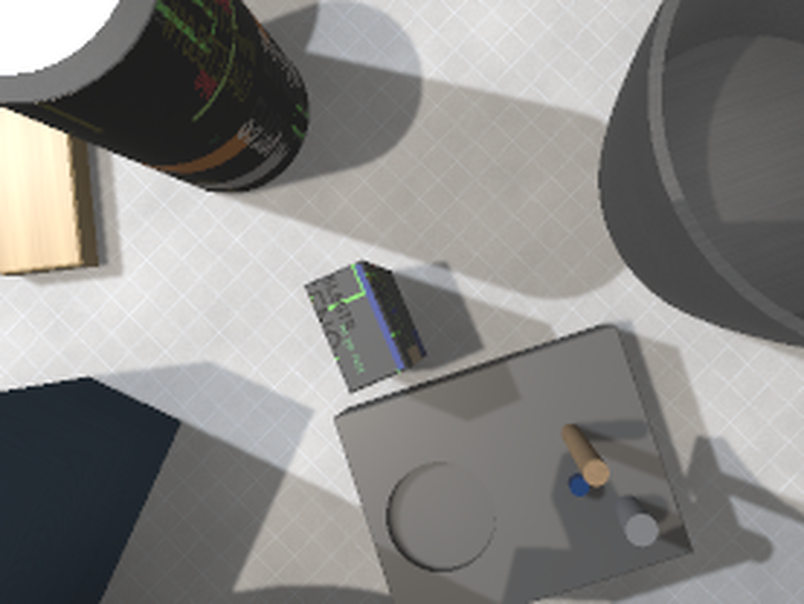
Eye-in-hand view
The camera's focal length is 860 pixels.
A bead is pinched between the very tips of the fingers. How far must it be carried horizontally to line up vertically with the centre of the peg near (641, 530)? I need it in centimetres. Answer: 3.9
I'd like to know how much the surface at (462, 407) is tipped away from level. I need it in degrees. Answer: 0
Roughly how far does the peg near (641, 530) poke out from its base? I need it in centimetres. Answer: 2.3
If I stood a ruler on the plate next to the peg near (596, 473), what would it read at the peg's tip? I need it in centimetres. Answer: 6.0
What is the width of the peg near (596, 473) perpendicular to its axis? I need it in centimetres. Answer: 0.6
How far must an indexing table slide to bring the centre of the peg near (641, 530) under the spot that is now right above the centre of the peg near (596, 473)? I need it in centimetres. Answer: 2.7
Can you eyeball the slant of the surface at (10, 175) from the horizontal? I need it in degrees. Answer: 0
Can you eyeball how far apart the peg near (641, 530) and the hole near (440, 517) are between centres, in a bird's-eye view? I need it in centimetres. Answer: 5.4
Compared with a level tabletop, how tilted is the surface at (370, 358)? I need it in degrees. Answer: 0
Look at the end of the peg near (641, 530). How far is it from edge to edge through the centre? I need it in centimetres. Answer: 0.8
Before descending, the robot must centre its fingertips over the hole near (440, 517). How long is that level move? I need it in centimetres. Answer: 2.0
